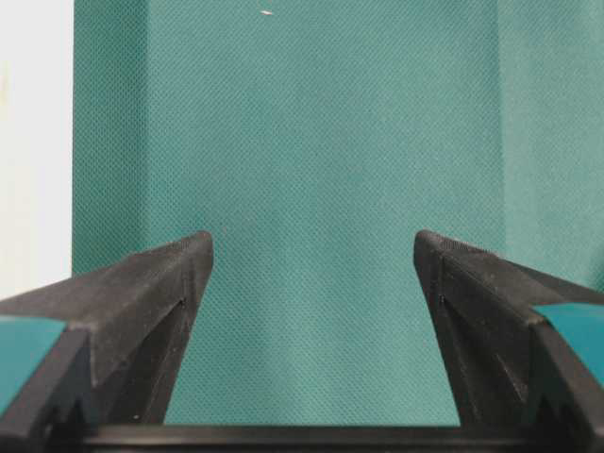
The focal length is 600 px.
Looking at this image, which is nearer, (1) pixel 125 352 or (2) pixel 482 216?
(1) pixel 125 352

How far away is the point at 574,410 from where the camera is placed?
0.087 metres

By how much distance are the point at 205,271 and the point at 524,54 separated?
0.145 metres

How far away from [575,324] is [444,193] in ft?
0.412

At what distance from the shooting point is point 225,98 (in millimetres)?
219

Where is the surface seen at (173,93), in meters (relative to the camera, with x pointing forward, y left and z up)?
(0.218, 0.043, 0.047)

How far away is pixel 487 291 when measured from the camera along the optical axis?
0.115m

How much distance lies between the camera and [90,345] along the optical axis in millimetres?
92

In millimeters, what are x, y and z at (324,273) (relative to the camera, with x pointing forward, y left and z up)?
(215, -11, -18)

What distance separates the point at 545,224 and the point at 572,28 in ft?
0.241

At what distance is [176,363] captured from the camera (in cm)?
13.8

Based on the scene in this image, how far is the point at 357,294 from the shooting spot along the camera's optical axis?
0.215m

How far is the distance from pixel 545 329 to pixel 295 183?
0.133 metres

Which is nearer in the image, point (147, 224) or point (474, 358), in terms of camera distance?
point (474, 358)

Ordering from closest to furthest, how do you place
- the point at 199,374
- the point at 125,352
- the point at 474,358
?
the point at 125,352, the point at 474,358, the point at 199,374

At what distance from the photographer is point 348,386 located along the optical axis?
0.698 feet

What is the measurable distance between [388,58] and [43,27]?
11.7 centimetres

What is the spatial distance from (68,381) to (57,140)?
10.4 cm

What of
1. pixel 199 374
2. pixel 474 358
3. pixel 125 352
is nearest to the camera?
pixel 125 352

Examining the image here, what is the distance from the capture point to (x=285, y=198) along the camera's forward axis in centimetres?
21.7

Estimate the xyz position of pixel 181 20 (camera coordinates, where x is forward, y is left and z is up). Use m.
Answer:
(0.220, 0.041, 0.074)

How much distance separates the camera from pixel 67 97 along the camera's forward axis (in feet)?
0.575

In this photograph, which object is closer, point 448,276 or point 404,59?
point 448,276
